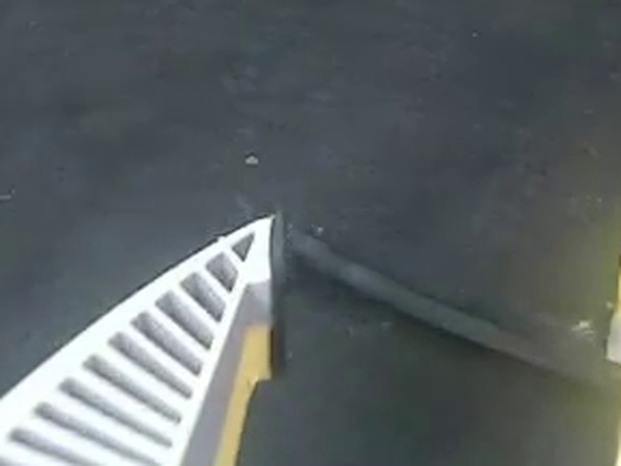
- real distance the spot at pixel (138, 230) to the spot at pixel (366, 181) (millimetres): 44
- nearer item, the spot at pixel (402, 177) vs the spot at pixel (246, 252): spot at pixel (246, 252)
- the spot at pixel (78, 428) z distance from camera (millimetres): 95
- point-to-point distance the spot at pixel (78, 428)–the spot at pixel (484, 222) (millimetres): 112
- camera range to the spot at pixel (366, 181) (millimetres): 190
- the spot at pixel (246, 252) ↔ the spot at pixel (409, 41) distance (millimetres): 91
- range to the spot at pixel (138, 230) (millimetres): 184
